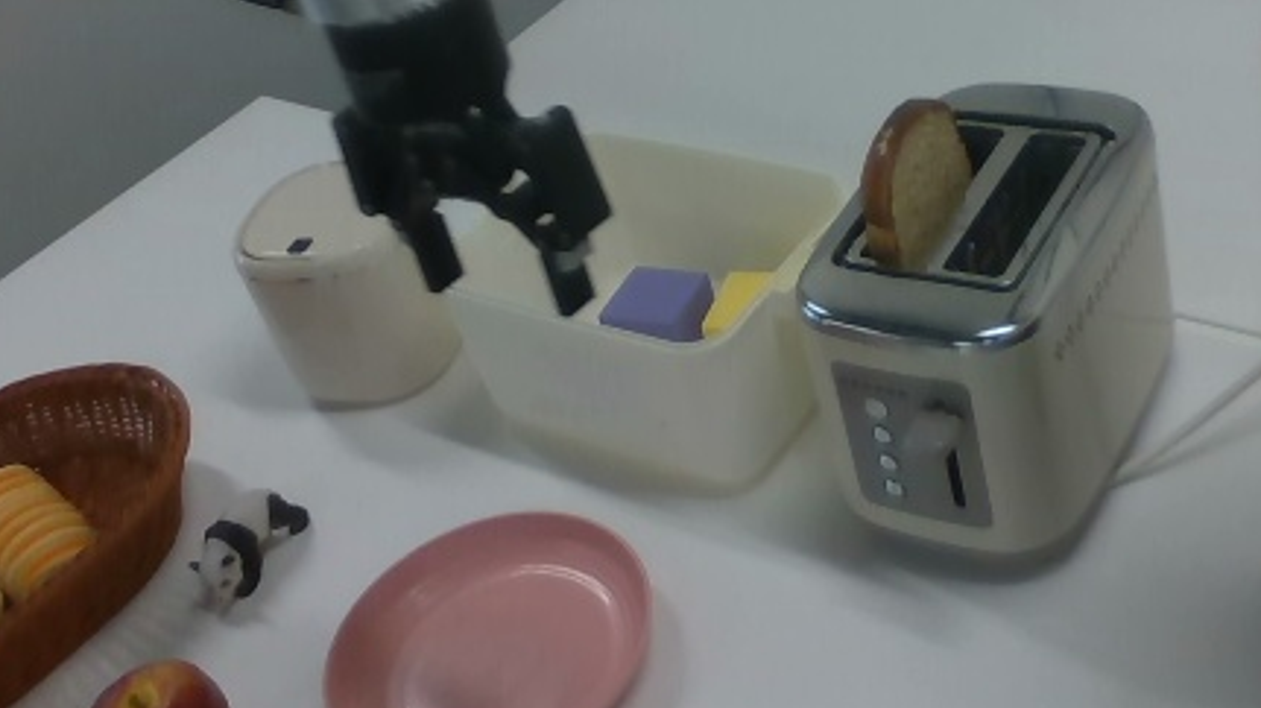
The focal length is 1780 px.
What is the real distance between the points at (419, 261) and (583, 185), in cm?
12.2
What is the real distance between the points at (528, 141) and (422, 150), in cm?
7.2
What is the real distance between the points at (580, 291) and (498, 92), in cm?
10.2
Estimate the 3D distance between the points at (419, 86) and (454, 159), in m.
0.044
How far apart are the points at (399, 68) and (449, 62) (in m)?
0.022
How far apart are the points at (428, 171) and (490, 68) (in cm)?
7.1
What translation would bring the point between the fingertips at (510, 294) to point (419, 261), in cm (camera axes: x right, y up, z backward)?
-4.6, 1.5, -1.1
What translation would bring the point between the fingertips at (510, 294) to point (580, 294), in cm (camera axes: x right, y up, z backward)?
3.8, 0.3, 4.3
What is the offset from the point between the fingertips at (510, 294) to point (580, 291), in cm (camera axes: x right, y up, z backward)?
3.8, 0.4, 4.4
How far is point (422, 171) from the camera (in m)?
0.839
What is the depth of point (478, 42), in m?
0.790
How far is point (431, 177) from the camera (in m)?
0.840
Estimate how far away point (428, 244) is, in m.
0.886
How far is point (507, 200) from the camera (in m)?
0.811
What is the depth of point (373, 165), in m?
0.873
